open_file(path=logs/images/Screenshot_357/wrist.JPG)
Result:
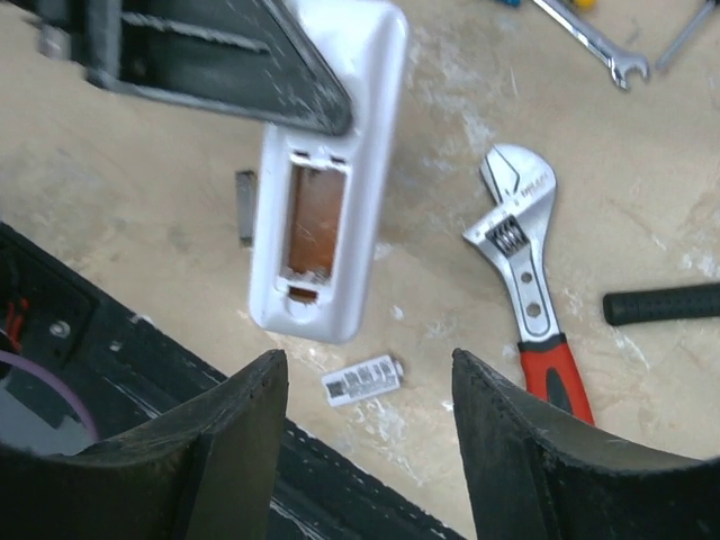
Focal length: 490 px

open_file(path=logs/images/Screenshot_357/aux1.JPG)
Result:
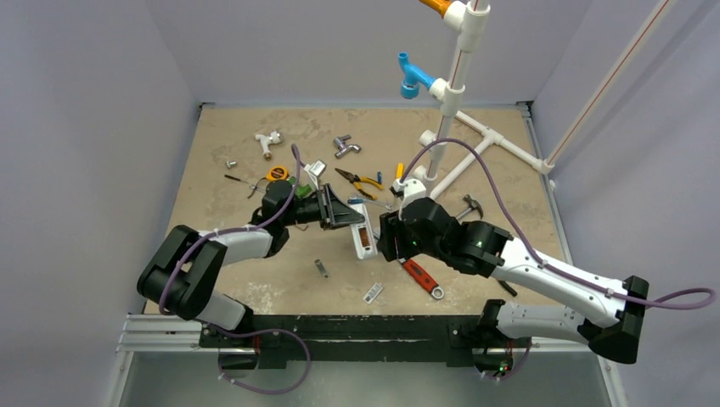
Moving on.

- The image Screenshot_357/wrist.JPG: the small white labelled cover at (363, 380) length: 58 millimetres
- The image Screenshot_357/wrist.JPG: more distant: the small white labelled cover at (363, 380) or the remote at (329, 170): The small white labelled cover
